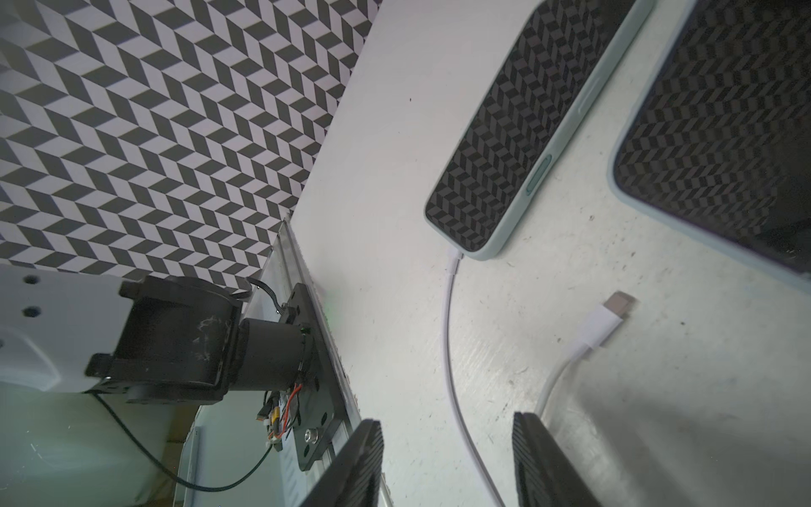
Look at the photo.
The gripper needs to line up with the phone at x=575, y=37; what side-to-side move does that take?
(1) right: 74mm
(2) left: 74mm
1
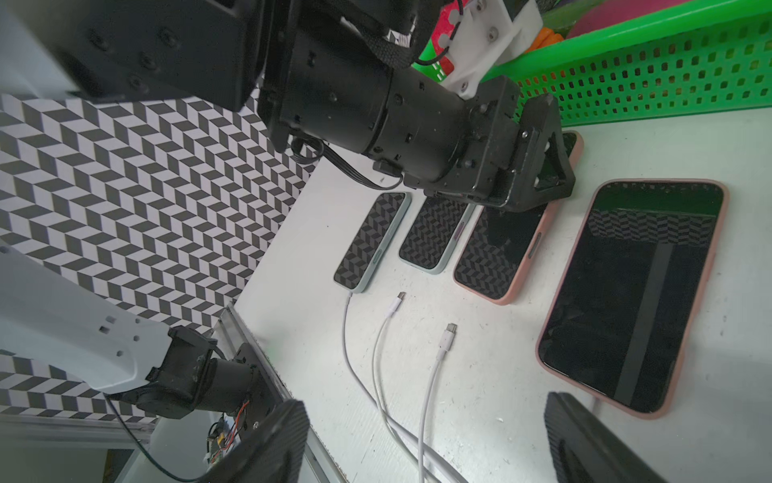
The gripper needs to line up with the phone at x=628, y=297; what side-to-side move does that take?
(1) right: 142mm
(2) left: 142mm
1
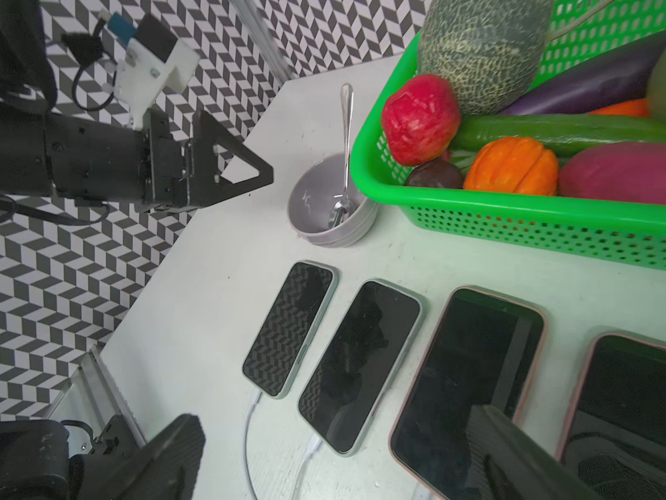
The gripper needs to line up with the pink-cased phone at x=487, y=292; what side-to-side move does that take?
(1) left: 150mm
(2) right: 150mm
2
